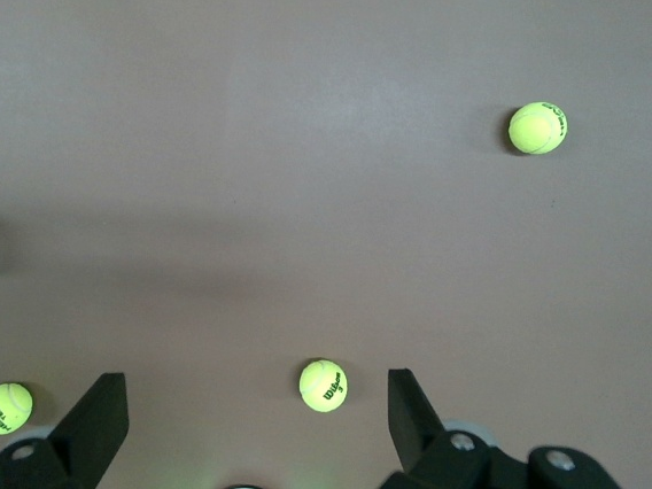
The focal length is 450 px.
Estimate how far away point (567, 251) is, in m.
0.634
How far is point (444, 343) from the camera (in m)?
0.656
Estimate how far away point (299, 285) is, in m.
0.646
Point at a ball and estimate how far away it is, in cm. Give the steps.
Position in the image: (324, 386)
Endpoints: (323, 359), (323, 411)
Apparent span = 411 - 359 = 52 px
Real span ≈ 6.8 cm
Depth = focal length · real span / apparent span = 450 · 6.8 / 52 = 58.8 cm
